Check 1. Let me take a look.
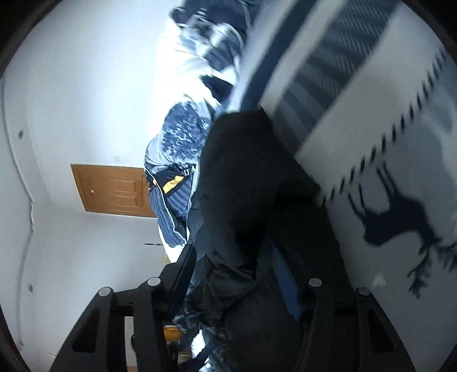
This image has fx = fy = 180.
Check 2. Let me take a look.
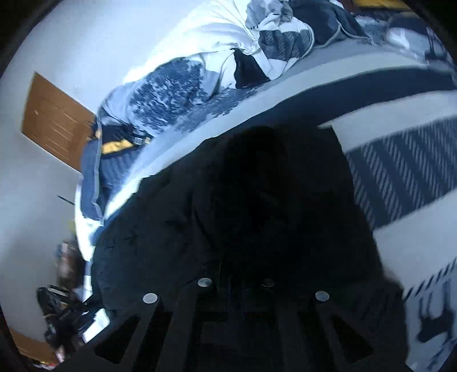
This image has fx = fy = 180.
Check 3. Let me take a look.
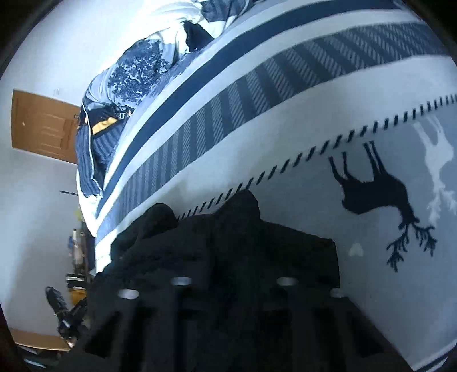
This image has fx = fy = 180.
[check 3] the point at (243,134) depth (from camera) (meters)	0.2
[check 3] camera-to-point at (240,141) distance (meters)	0.2
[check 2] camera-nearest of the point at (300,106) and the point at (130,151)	point at (300,106)
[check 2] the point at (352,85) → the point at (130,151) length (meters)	0.8
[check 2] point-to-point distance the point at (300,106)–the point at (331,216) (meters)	0.2
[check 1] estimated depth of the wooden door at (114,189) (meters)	2.1
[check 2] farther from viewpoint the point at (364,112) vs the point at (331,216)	point at (364,112)
